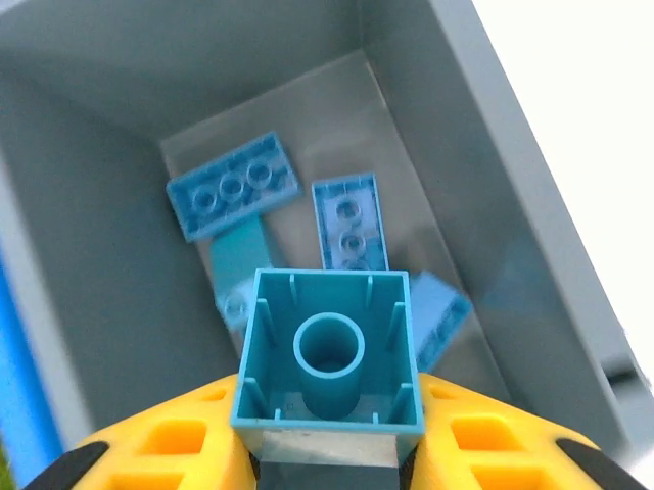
Query: please estimate depth for pixel <453, 327>
Result: 194 millimetres
Query: Distance from camera: which is greater, pixel <589, 175> or pixel <73, 214>?
Result: pixel <589, 175>
Query: What's the depth to pixel <87, 298>?
Result: 131 millimetres
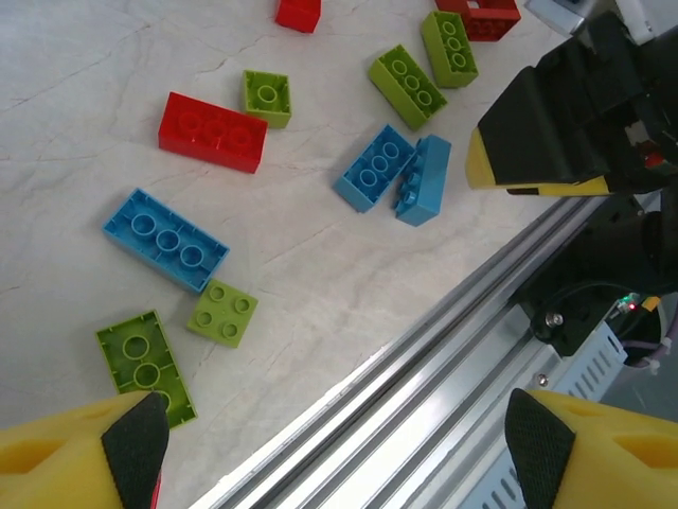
Query: please estimate depth for pixel <670, 246>
Result: 290 millimetres
Query: Distance from camera: which is greater, pixel <268, 39> or pixel <109, 370>?
Result: pixel <268, 39>
Query: What's the depth to pixel <122, 352>?
Result: 219 millimetres
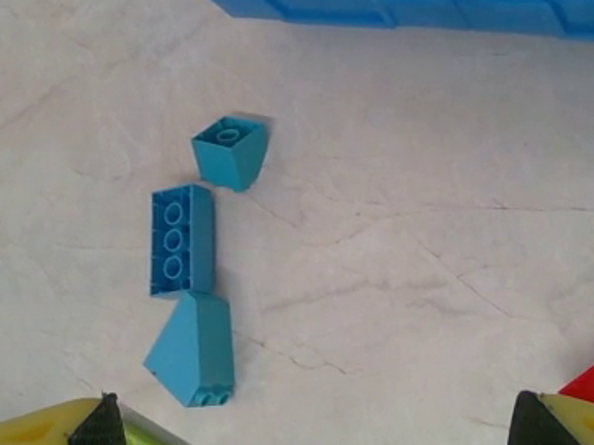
Query: please estimate depth for pixel <334, 377>
Result: 333 millimetres
Query: What's the depth to pixel <143, 95>?
Result: 444 millimetres
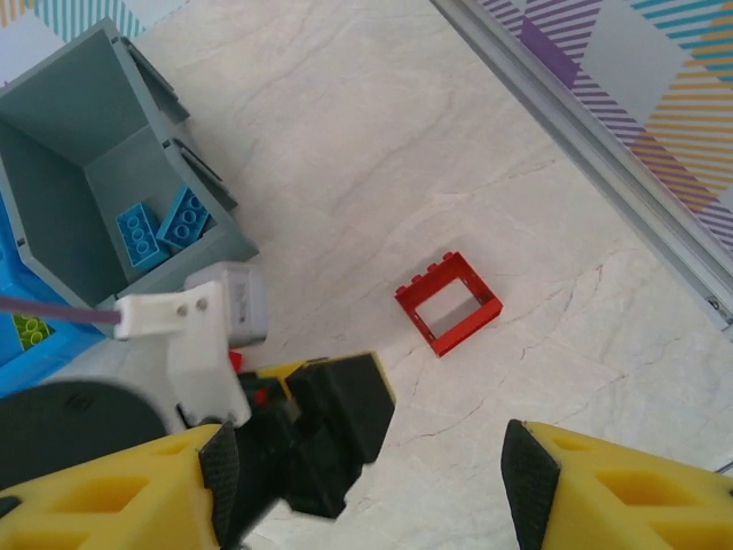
Query: please estimate depth for pixel <270, 229>
Result: 445 millimetres
Query: What's the depth to pixel <128, 209>?
Result: 454 millimetres
